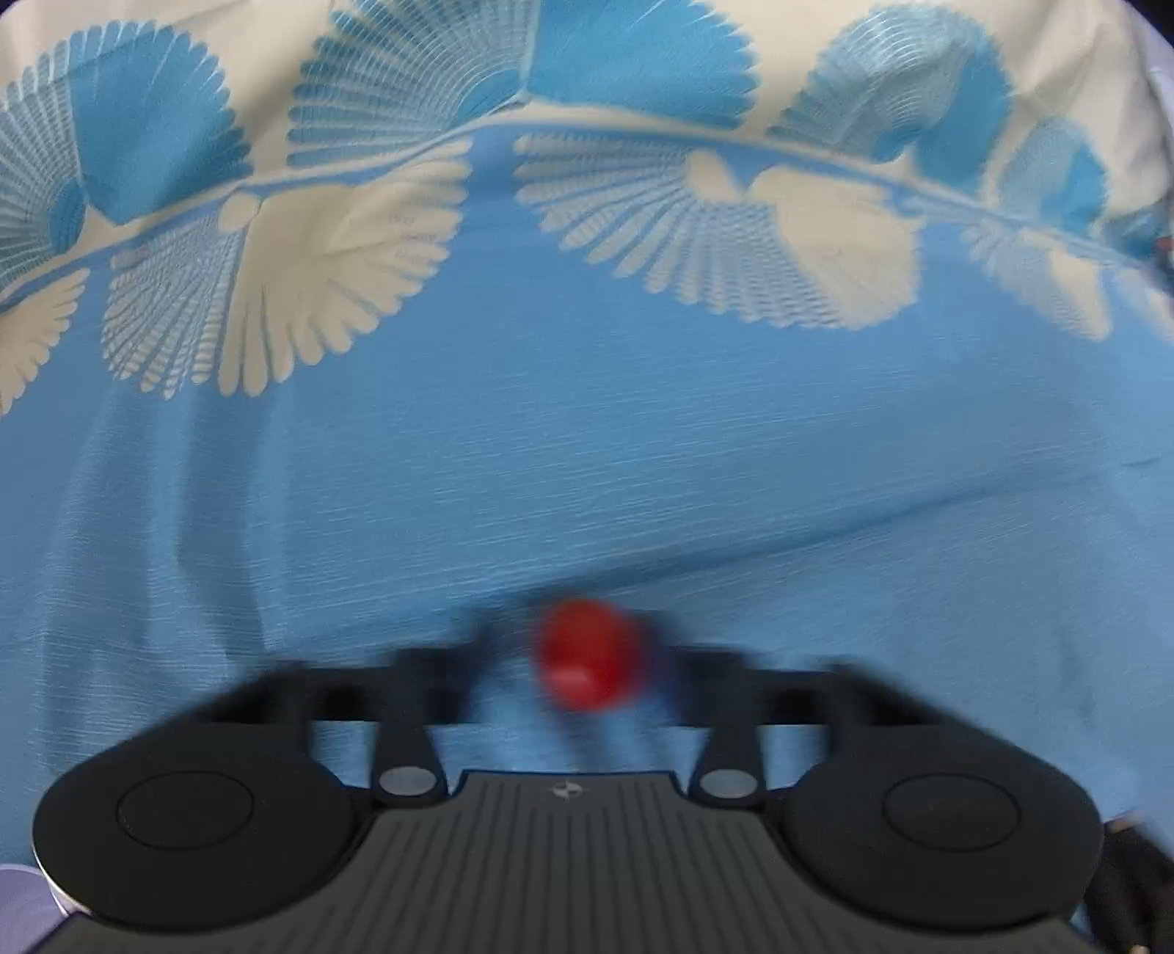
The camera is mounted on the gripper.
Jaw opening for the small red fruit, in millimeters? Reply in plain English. Somewhere near 30 mm.
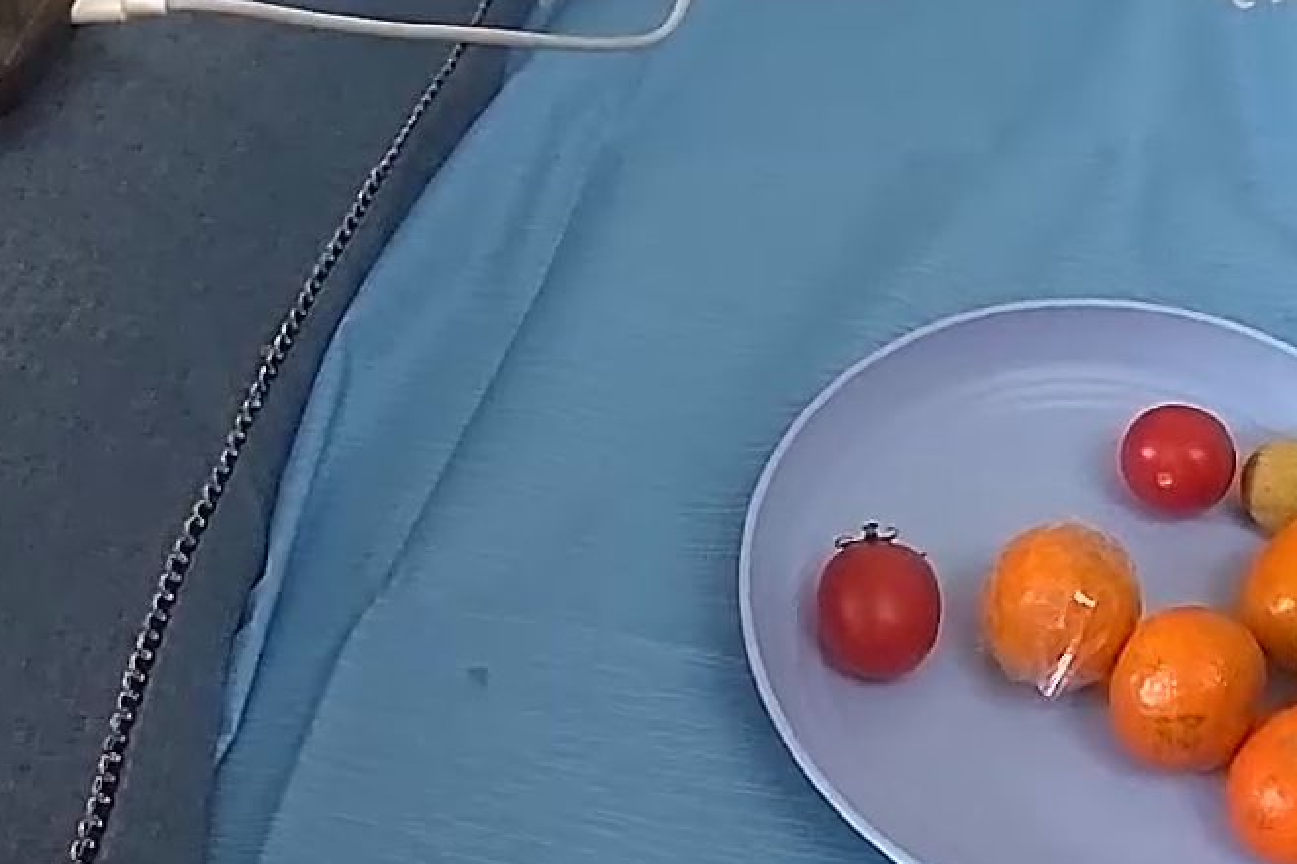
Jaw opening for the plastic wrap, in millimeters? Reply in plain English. Somewhere near 35 mm.
